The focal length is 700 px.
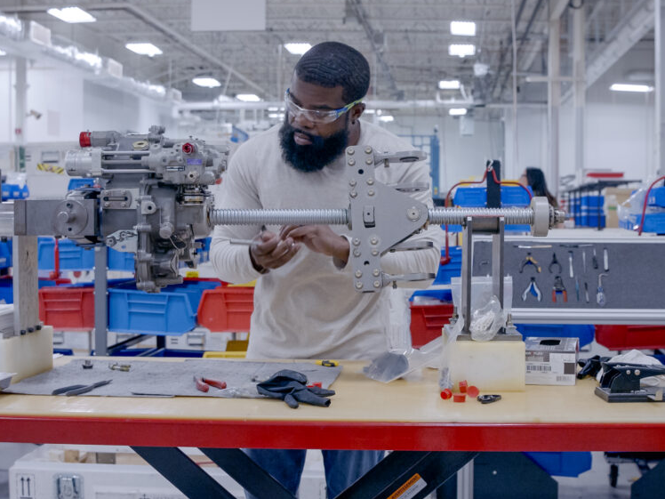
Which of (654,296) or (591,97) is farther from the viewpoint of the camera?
(591,97)

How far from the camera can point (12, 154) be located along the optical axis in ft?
22.0

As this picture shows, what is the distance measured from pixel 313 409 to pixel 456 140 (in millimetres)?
17519

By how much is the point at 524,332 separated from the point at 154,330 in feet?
5.59

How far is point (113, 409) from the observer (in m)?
1.20

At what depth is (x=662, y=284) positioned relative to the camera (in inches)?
104

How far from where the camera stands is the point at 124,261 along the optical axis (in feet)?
11.4

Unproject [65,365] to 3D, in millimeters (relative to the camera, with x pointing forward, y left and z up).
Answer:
(1572, 614, -266)

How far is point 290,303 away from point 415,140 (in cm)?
1004

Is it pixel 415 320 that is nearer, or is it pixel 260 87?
pixel 415 320

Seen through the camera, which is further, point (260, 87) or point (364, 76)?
point (260, 87)

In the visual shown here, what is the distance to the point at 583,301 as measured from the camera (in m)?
2.63

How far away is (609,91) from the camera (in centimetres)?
1539

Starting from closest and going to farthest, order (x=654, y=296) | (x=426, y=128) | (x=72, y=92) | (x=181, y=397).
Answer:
(x=181, y=397) → (x=654, y=296) → (x=72, y=92) → (x=426, y=128)

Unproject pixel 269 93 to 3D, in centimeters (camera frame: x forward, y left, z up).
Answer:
(1770, 160, 397)

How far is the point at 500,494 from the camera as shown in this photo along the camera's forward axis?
311cm

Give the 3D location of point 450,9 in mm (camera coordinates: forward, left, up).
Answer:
(11411, -1902, 3891)

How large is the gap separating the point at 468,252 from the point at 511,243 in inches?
54.8

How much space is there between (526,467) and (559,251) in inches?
40.0

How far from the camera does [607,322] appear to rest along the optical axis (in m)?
2.48

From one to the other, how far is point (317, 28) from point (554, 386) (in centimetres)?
1154

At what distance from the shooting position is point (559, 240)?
107 inches

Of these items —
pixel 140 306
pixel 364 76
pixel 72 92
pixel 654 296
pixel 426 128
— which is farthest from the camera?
pixel 426 128
